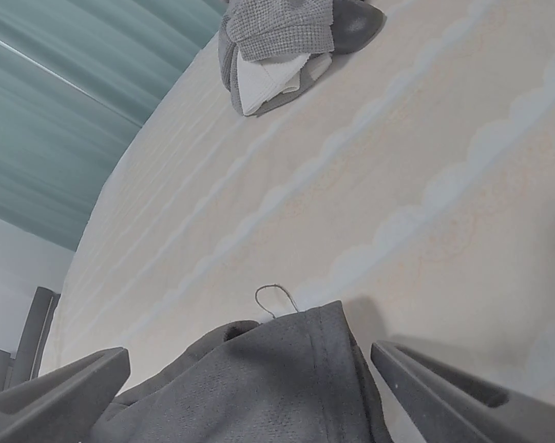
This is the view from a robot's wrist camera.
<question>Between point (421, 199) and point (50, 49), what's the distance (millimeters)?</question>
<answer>1791</answer>
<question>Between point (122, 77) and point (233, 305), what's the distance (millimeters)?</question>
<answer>1572</answer>
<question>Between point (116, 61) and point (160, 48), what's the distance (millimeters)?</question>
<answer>261</answer>
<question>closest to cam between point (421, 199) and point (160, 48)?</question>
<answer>point (421, 199)</answer>
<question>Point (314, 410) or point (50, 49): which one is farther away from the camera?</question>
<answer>point (50, 49)</answer>
